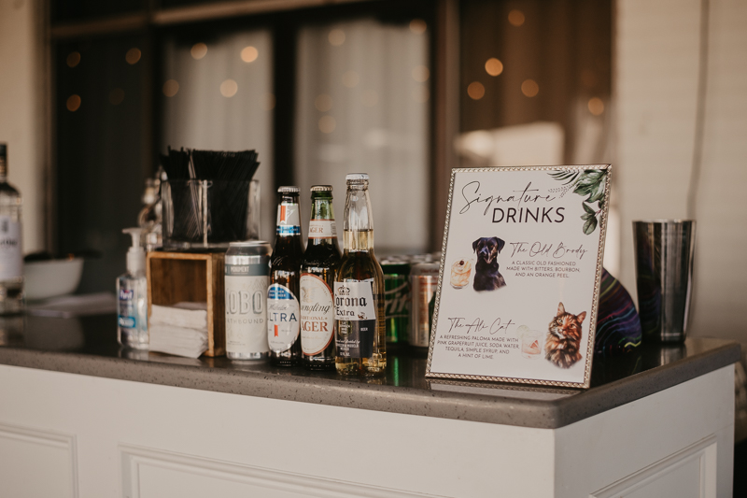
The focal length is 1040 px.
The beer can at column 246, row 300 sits 1.4 metres from the camera.
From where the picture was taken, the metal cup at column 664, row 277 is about 1.4 metres away.
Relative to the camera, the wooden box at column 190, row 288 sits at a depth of 1.5 metres.
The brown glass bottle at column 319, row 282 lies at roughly 1.3 metres from the camera.
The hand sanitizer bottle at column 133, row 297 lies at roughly 1.5 metres from the camera.
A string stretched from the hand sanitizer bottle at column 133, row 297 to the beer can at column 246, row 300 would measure 0.2 metres.
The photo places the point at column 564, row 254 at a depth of 1.2 metres.
